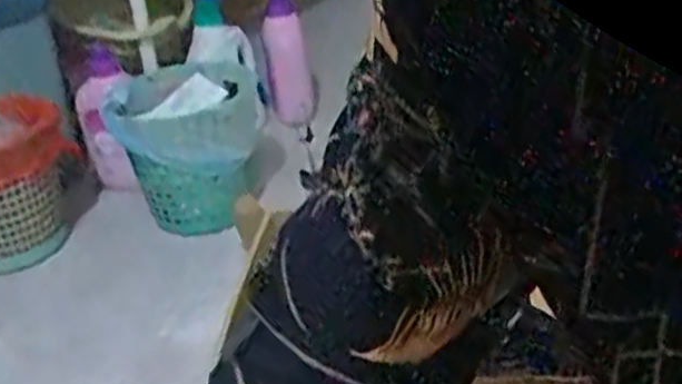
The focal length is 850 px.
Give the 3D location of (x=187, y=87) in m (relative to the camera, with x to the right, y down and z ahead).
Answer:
(-0.248, -0.169, 1.373)

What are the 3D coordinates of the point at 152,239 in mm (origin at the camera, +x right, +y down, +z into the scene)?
(-298, 76, 1345)

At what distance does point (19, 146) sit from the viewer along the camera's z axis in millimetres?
1329

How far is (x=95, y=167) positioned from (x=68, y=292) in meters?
0.236

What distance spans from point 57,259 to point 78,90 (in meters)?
0.294

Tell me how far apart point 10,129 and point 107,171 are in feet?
0.545

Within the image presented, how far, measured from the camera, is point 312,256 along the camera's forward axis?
0.302m

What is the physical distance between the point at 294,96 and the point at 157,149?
377 mm

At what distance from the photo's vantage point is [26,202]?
1327mm

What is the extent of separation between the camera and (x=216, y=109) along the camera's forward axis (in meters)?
1.292

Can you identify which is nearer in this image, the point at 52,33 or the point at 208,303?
the point at 208,303

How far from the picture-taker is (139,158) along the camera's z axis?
1.321 meters

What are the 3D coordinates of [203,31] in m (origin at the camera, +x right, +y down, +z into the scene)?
(-0.244, -0.283, 1.500)

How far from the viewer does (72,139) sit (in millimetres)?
1428

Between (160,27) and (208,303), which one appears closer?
(208,303)

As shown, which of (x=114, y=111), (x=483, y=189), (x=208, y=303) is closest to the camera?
(x=483, y=189)

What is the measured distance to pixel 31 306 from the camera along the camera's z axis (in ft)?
4.100

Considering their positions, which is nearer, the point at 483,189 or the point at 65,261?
the point at 483,189

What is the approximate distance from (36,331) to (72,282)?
0.109m

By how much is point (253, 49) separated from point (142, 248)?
0.444 metres

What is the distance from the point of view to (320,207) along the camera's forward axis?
0.299m

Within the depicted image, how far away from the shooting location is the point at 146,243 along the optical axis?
1341 millimetres

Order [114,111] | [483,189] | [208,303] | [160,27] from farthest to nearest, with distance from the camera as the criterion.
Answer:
[160,27] > [114,111] > [208,303] > [483,189]
